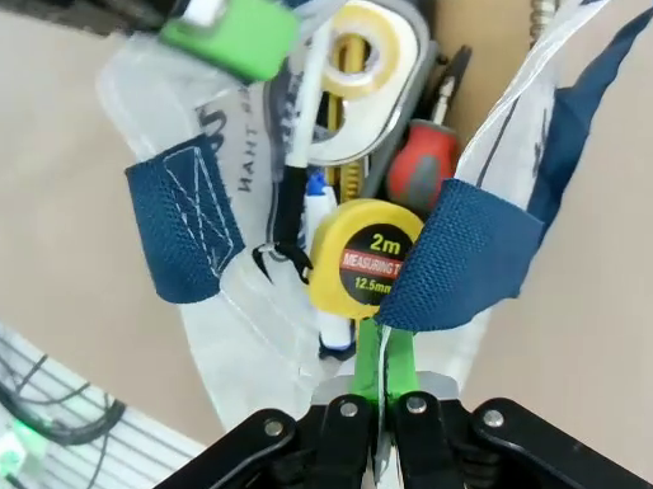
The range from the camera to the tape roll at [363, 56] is 24.2 cm.
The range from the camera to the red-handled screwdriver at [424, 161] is 23.0 cm.
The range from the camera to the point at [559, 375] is 32.5 cm.
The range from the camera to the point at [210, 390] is 32.9 cm.
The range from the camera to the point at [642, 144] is 31.2 cm.
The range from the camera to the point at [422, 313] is 13.4 cm.
